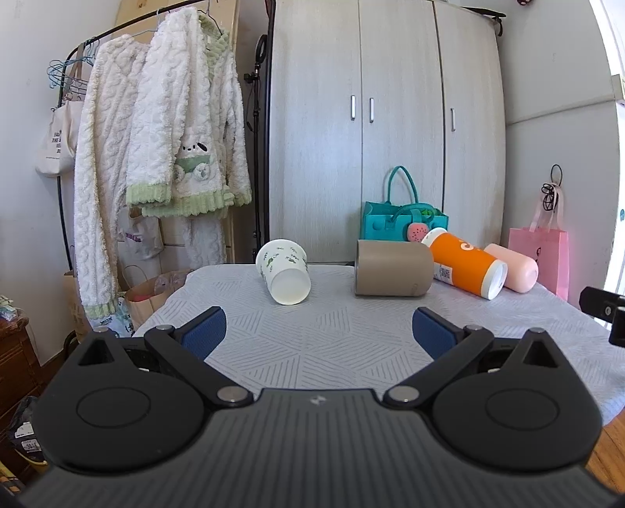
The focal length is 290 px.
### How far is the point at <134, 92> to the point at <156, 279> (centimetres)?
69.9 centimetres

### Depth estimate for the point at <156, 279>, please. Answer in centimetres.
101.6 centimetres

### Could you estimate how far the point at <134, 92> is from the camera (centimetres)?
69.8 centimetres

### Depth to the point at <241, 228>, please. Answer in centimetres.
126.1 centimetres

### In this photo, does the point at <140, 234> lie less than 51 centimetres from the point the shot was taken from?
nope

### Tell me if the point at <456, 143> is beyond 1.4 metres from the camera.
nope

